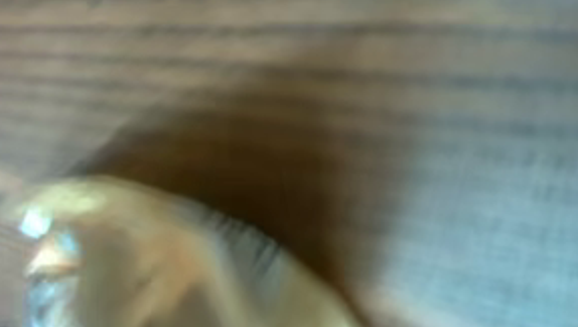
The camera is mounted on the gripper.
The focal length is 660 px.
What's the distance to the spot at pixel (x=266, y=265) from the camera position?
0.164 m
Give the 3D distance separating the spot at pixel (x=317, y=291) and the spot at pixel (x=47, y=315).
0.063 m
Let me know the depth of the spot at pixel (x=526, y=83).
0.125 m
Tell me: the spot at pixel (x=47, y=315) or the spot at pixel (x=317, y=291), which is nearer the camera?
the spot at pixel (x=47, y=315)
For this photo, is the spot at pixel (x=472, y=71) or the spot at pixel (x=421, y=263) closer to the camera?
the spot at pixel (x=472, y=71)
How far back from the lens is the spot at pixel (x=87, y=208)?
0.155 m
